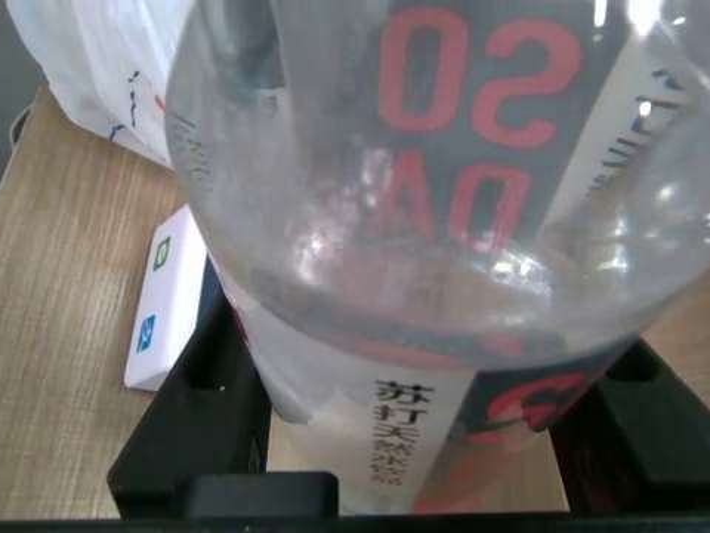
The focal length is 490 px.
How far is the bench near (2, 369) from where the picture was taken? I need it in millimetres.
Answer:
230 mm
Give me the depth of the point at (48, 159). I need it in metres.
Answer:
0.274 m
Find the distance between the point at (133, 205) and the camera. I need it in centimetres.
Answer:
29.4 cm
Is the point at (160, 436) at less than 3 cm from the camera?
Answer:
no
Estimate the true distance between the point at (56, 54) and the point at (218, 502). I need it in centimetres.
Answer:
30.2 cm
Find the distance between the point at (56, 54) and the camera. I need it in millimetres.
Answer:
275 mm
